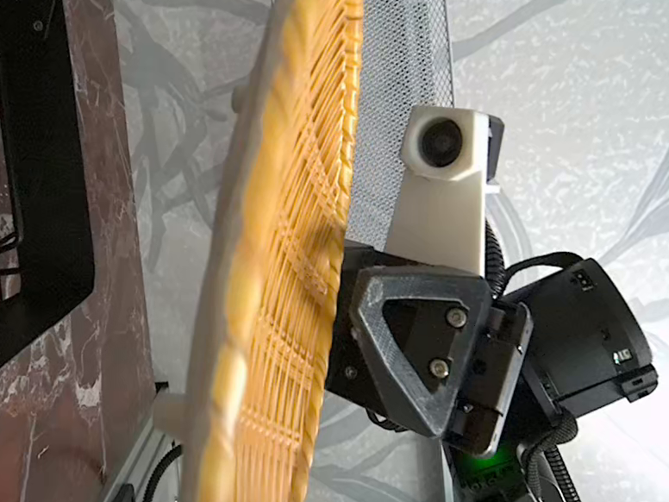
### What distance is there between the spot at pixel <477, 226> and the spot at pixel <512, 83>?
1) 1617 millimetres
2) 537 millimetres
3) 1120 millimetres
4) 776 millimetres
2) 537 millimetres

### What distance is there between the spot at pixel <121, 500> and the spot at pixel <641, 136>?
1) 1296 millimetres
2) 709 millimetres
2) 709 millimetres

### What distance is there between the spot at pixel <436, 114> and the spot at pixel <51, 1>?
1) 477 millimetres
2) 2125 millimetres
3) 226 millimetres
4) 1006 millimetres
3) 226 millimetres

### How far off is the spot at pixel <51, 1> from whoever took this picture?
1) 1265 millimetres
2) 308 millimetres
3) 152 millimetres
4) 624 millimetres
2) 308 millimetres

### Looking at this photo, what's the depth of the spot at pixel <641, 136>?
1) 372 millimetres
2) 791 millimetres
2) 791 millimetres

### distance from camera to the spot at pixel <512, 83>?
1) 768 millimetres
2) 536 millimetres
1) 768 millimetres

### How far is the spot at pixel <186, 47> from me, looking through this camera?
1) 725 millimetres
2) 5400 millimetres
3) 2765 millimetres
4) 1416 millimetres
1) 725 millimetres

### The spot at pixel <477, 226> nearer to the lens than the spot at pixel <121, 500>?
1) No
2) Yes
2) Yes

